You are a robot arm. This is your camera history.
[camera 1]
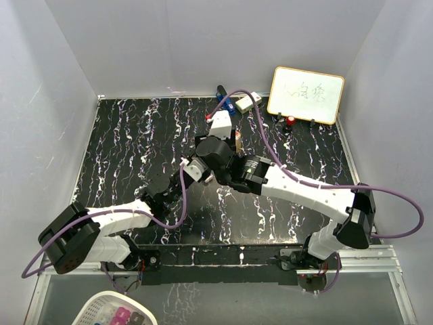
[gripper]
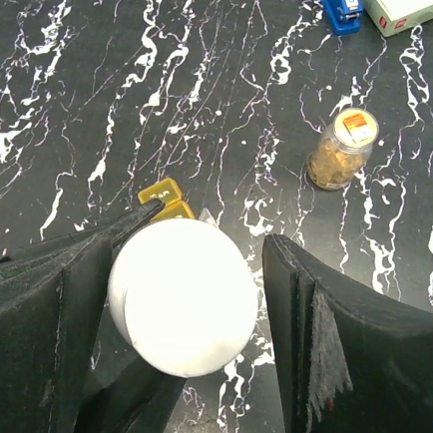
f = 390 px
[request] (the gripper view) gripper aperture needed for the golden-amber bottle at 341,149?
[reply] 49mm
